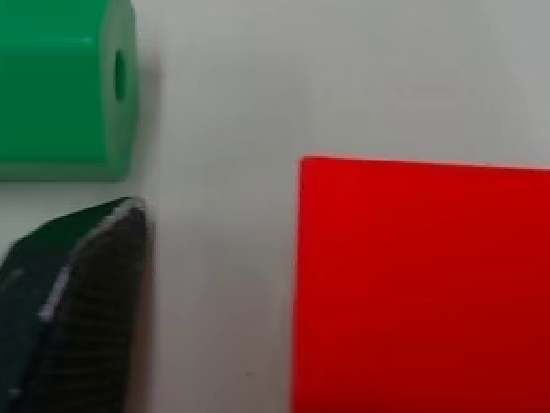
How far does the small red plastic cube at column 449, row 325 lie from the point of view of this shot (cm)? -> That's 7.1 cm.
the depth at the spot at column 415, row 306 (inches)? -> That's 2.8 in.
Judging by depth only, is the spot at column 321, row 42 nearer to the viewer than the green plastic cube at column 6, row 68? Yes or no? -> No.
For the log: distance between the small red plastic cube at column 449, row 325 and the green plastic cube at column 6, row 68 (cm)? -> Roughly 6.4 cm.
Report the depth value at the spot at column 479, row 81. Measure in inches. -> 5.2 in, roughly.
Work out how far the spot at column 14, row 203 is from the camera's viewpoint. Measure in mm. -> It's roughly 114 mm from the lens.
